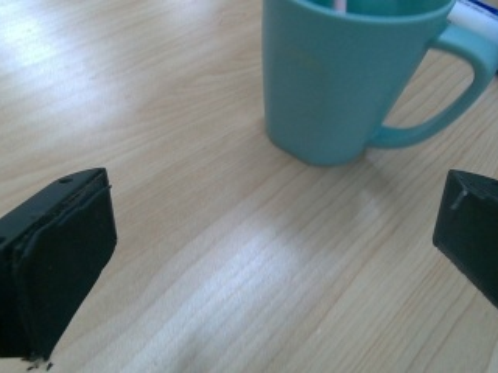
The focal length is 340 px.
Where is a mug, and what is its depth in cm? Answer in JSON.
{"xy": [344, 56], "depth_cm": 14.3}
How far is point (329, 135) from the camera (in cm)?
19.0
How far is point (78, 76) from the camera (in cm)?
25.7
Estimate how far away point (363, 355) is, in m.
0.15
